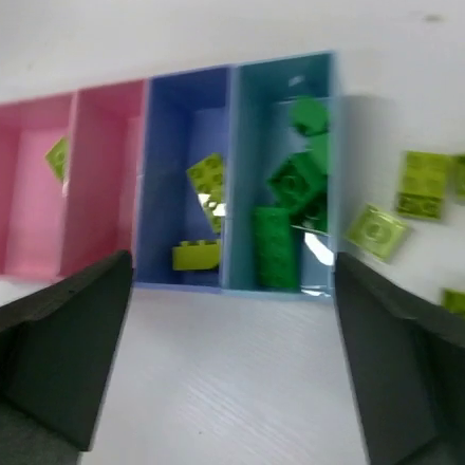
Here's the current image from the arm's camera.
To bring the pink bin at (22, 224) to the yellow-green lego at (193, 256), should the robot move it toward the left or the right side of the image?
right
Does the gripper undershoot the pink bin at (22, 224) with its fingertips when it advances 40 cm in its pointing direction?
no
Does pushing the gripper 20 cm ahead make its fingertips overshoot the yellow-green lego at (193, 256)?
yes
